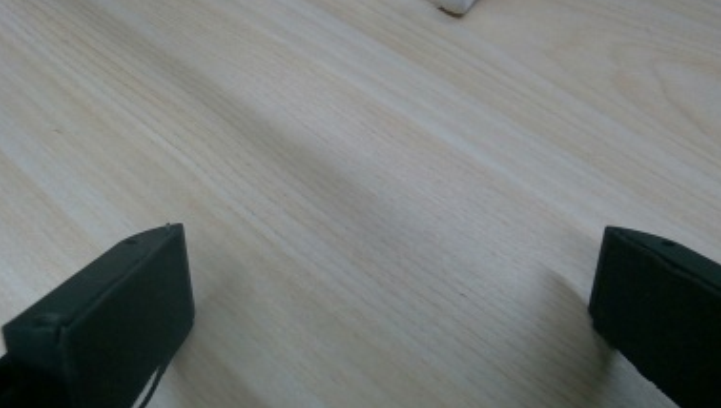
What depth does the camera see the point at [164, 260] at? A rough figure will do.
=> 7 cm
What's the camera depth reading for the point at [540, 21]? A rough figure will do.
=> 14 cm
What distance is there between the point at [706, 338] and the point at [540, 21]? A rough figure will do.
=> 12 cm
